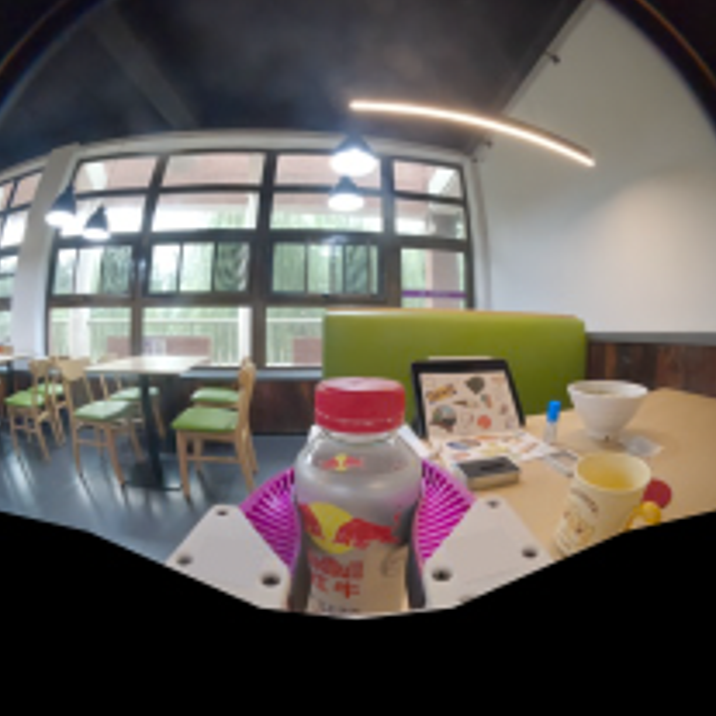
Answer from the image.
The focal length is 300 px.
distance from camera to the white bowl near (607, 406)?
39.7 centimeters

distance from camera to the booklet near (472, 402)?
61.5 centimeters

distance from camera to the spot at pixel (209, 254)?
270.6 centimeters

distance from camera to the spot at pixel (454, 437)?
57.0 centimeters

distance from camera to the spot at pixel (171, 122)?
194.0 centimeters

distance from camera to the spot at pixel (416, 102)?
83.5 centimeters

